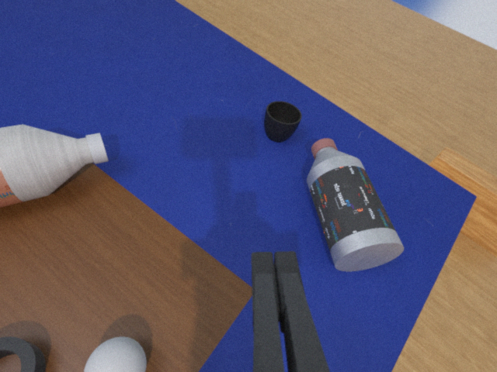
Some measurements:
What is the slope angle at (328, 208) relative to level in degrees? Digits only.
71

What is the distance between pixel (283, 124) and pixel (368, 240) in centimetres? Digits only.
18.4

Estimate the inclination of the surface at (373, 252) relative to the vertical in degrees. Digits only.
0

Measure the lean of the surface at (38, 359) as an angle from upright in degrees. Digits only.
1

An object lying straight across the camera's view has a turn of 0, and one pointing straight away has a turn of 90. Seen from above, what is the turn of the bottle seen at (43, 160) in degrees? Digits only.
28

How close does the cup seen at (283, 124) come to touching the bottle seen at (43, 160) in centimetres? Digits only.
19.9

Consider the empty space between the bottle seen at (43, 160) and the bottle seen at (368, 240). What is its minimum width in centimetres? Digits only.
21.8

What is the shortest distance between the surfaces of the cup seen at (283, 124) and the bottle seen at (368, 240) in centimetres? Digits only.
3.8

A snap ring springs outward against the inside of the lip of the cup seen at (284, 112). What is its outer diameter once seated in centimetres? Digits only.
4.5

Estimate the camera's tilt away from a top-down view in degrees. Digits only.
39

